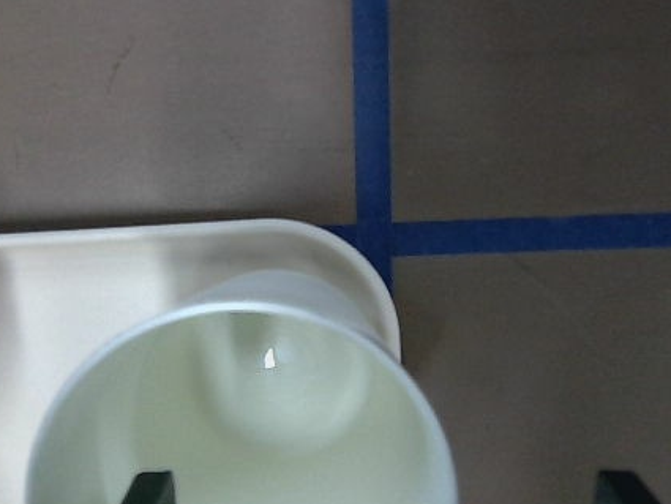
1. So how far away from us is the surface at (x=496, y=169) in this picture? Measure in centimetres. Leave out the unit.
20.4
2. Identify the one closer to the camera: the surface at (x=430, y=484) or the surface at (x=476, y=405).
surface at (x=430, y=484)
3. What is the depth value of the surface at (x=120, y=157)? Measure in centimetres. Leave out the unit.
20.4
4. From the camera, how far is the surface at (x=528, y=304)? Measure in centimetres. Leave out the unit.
21.1
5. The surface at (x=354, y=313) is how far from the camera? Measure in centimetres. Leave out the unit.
20.2
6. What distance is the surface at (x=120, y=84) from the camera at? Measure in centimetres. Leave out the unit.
20.0
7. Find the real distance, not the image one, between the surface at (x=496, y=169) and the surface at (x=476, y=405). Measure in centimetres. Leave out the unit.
6.9
